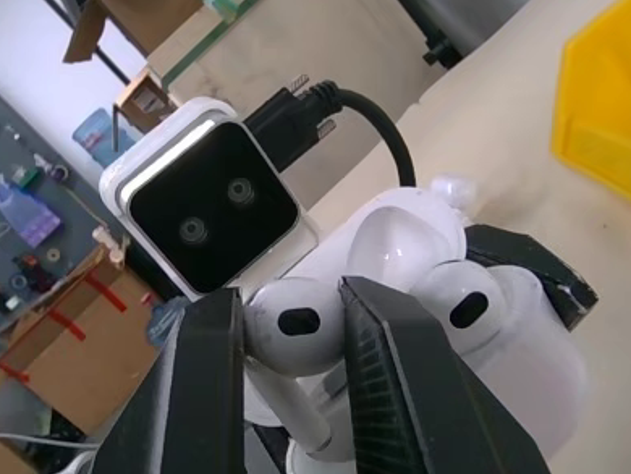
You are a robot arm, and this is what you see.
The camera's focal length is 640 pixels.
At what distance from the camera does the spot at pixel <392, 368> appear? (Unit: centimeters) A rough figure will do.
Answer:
Roughly 7 cm
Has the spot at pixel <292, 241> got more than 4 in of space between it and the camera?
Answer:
Yes
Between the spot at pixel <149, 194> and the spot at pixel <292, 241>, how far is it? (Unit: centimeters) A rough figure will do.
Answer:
Roughly 4 cm
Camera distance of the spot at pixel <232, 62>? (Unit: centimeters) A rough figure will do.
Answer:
Roughly 114 cm
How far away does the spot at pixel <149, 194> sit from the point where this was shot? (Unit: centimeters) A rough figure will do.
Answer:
Roughly 18 cm
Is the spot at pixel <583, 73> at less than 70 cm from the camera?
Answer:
Yes
